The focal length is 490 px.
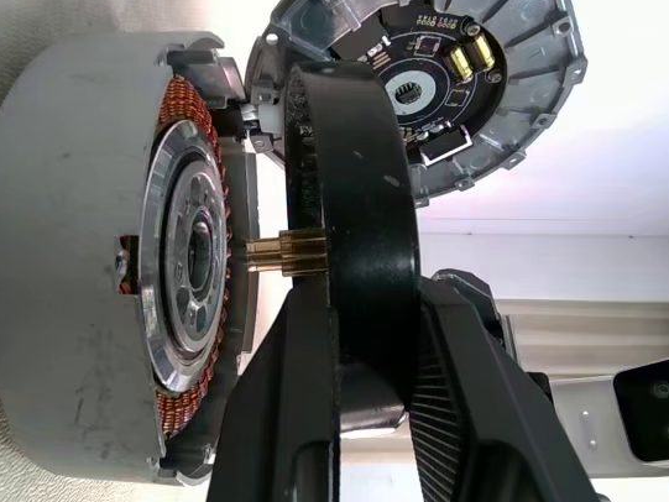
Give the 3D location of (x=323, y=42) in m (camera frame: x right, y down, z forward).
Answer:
(-0.003, -0.049, 0.115)

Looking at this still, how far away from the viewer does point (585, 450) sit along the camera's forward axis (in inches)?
9.04

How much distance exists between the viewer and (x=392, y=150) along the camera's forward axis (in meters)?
0.084

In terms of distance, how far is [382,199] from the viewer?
0.260 ft

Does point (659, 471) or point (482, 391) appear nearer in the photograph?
point (482, 391)

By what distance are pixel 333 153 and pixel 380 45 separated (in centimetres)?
5.4

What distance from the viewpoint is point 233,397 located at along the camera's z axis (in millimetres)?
67

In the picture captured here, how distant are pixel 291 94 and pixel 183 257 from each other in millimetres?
51

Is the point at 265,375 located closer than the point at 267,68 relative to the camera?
Yes

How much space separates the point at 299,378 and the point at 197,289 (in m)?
0.046

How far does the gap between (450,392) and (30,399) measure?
6.2 cm

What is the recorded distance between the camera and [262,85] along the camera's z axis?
0.124 m

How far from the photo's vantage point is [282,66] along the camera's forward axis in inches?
4.68

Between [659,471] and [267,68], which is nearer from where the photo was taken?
[267,68]

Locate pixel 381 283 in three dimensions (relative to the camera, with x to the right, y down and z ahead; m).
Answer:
(0.007, 0.005, 0.077)

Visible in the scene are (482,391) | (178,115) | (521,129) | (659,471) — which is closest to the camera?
(482,391)

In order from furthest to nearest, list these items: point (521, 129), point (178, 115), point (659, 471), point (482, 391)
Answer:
point (659, 471), point (521, 129), point (178, 115), point (482, 391)

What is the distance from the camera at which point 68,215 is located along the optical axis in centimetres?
6.7

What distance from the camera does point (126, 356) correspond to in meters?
0.069

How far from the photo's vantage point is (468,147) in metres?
0.151

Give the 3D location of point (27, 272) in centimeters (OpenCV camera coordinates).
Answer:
(-4.3, 0.3, 6.6)

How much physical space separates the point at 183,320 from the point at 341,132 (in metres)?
0.046
